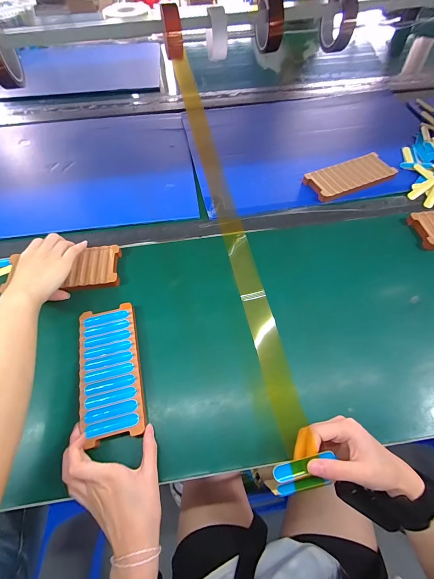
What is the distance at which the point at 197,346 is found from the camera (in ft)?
1.273

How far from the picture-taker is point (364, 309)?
1.576ft

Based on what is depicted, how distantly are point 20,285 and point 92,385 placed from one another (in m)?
0.153

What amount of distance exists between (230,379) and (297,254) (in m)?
0.266

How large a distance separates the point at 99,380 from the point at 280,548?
38.6 centimetres

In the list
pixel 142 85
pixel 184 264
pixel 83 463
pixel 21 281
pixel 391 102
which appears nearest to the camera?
pixel 83 463

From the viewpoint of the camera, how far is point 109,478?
0.272 m

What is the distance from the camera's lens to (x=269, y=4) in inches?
21.62

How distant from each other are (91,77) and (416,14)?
49.84 inches

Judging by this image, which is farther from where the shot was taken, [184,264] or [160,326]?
[184,264]

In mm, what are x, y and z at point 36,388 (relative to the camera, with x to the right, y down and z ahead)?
(-259, 141, 394)

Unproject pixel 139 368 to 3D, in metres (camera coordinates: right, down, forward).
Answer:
(-0.101, 0.103, 0.359)

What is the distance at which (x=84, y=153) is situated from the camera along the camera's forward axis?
645mm

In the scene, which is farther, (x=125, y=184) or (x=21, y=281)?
(x=125, y=184)

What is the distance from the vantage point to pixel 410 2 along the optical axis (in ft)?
3.319

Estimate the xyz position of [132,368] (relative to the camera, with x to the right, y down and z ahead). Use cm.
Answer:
(-11.0, 10.3, 36.0)

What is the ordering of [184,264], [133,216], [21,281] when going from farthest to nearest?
[133,216]
[184,264]
[21,281]

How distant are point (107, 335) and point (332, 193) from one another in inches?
18.49

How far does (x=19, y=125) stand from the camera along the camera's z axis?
0.713 meters

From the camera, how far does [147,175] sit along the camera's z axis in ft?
1.941

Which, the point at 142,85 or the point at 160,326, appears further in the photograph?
the point at 142,85

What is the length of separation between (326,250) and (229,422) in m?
0.333

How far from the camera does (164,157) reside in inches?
24.37
